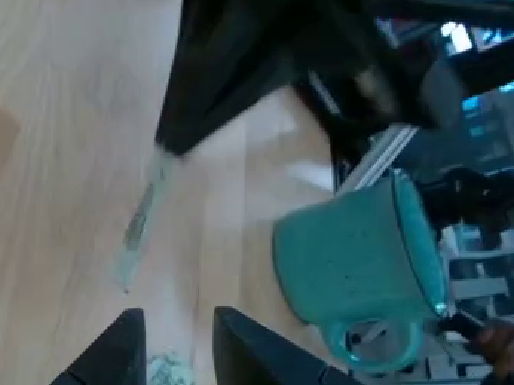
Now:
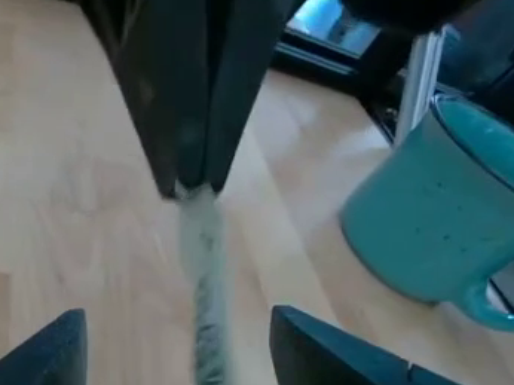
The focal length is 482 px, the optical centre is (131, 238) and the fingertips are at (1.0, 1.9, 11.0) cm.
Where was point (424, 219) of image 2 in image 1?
[337, 256]
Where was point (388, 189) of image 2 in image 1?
[324, 221]
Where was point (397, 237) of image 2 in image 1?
[310, 260]
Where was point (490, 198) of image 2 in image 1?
[392, 264]
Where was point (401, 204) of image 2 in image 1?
[327, 237]
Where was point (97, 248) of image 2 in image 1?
[94, 144]
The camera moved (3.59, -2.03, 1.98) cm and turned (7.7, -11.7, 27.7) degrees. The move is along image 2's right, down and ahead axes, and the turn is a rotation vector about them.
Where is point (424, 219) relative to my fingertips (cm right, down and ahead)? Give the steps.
In image 1: (337, 256)
Lens distortion: small
With the camera's turn undone = (337, 256) rotated by (-7.7, 11.7, -27.7) degrees = (461, 190)
Shift in x = 461 - 424 = 37 px
Pixels from centre = 461 - 131 = 330 px
Depth = (focal length * move right - pixels from centre * move ahead) / shift = (482 * 3.59 - 330 * 1.98) / 37 = (1730.38 - 653.4) / 37 = 1076.98 / 37 = 29.1 cm
Right of the camera: about 17.8 cm
Down from the camera: about -1.2 cm
From the fingertips = (right, down, depth) - fingertips = (17.8, -1.2, 29.1) - (1.0, 1.9, 11.0) = (16.8, -3.1, 18.1) cm
Is that point where the fingertips would close? no
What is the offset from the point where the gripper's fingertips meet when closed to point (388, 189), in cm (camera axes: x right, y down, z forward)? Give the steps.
In image 1: (324, 221)
Lens distortion: small
With the camera's turn undone = (324, 221) rotated by (-7.7, 11.7, -27.7) degrees = (425, 164)
Shift in x = 425 - 388 = 37 px
Pixels from centre = 425 - 131 = 294 px
Depth = (focal length * move right - pixels from centre * move ahead) / shift = (482 * 3.59 - 294 * 1.98) / 37 = (1730.38 - 582.12) / 37 = 1148.26 / 37 = 31.0 cm
Right of the camera = (x - centre x) * depth / focal length = (388 - 131) * 31.0 / 482 = 16.5 cm
Down from the camera = (y - centre y) * depth / focal length = (189 - 238) * 31.0 / 482 = -3.2 cm
From the fingertips = (right, down, depth) - fingertips = (16.5, -3.2, 31.0) - (1.0, 1.9, 11.0) = (15.5, -5.1, 20.0) cm
Is that point where the fingertips would close? no
